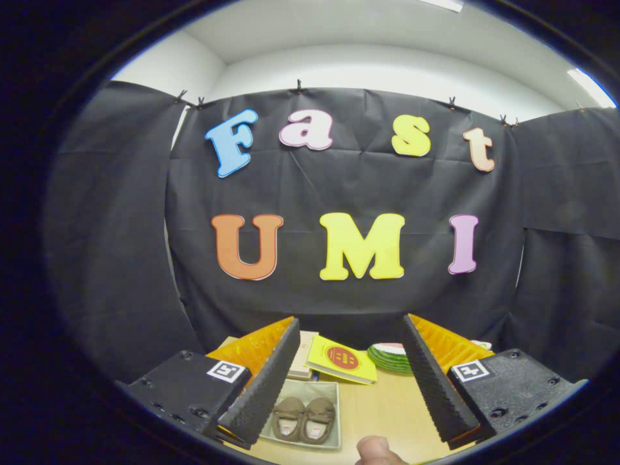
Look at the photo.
distance from camera to the shallow grey tray located at column 331, row 388, in mm? Answer: 411 mm
Report the depth difference of the spot at pixel column 174, row 213 with respect to the spot at pixel column 315, row 338. (in mm) Answer: 234 mm
Is the spot at pixel column 425, row 246 nearer the camera than the spot at pixel column 334, row 371 is? Answer yes or no. Answer: no
